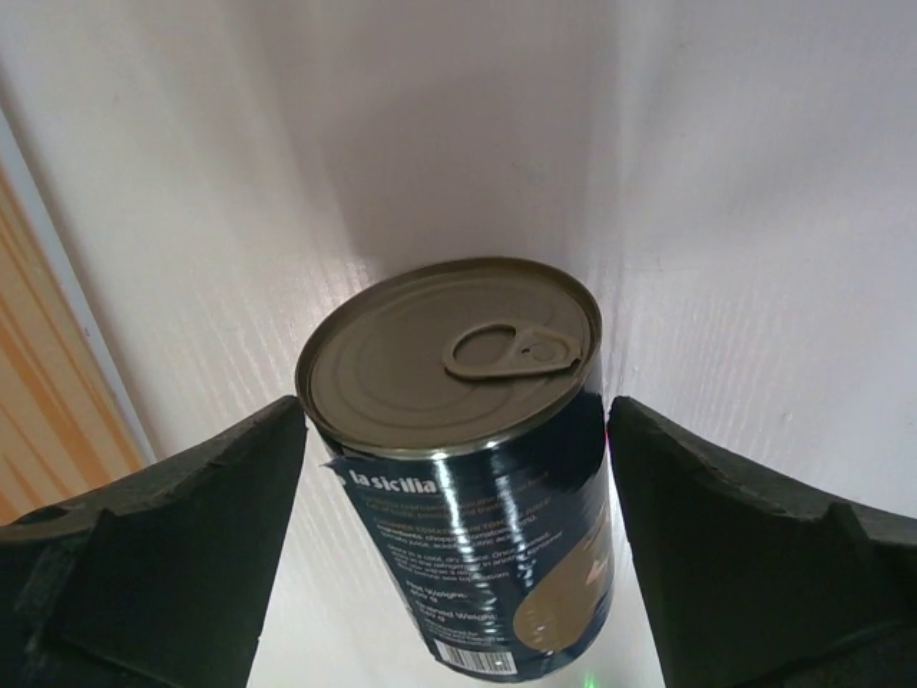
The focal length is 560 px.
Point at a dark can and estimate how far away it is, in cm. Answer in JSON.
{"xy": [450, 383], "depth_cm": 13.0}
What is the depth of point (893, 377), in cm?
18.6
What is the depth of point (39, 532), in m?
0.063
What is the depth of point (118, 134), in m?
0.148
